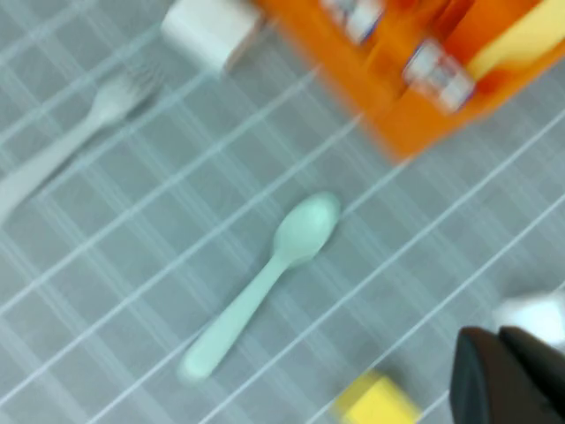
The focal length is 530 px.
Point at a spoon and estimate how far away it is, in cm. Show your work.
Location: (306, 227)
Endpoints: (185, 380), (333, 195)
Size in the image = sqrt((333 - 185)^2 + (380 - 195)^2) = 237 px
Actual size: about 16.5 cm
Distance = focal length * actual size / size in the image = 530 * 16.5 / 237 = 36.9 cm
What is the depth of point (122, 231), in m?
0.372
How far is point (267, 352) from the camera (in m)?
0.371
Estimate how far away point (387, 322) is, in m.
0.381
